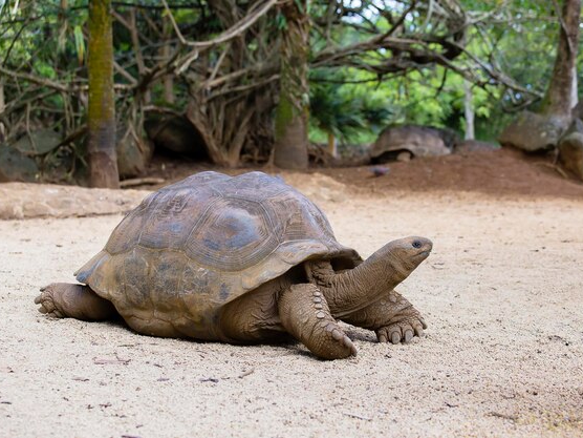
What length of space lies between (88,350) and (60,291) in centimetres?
77

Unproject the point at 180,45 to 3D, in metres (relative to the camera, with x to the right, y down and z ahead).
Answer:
(-1.40, -2.19, 10.59)

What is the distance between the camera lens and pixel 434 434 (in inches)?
96.4

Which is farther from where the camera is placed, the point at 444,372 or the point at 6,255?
the point at 6,255

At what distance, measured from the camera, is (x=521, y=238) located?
24.4 feet

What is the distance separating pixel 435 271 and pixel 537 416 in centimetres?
320

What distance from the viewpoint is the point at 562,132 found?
1285 centimetres

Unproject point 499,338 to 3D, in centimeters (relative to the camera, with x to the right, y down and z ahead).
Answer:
(96, 55, 382)

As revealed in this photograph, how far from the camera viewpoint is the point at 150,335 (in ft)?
12.7

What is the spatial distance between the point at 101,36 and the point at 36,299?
651 cm

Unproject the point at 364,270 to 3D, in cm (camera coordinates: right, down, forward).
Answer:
(32, 23, 368)

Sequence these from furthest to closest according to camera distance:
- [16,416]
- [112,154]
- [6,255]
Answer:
[112,154] → [6,255] → [16,416]

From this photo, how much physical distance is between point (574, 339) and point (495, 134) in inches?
996

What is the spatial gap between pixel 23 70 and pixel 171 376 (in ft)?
38.0

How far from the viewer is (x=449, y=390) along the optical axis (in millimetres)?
2933

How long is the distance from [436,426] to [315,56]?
11.8m

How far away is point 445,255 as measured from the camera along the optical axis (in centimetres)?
652

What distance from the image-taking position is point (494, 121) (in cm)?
2837

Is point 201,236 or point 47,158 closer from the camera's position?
point 201,236

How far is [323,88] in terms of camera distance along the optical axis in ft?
52.4

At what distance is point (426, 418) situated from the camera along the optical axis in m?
2.60

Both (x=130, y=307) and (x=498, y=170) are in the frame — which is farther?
(x=498, y=170)

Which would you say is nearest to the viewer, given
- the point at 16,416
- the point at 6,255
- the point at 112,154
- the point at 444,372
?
the point at 16,416
